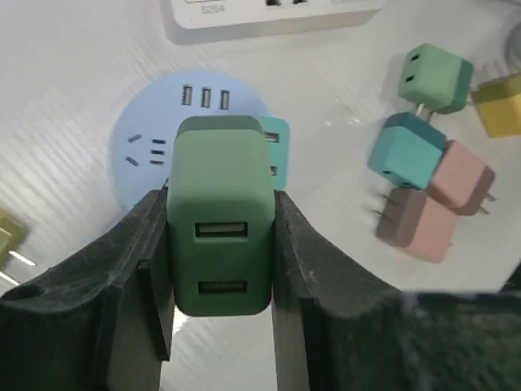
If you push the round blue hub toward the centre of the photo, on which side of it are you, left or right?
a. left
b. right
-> a
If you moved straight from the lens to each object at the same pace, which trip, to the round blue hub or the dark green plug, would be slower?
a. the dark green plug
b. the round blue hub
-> b
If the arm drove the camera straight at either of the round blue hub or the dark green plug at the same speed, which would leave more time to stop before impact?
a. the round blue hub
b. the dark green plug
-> a
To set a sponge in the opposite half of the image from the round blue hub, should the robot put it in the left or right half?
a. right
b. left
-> a
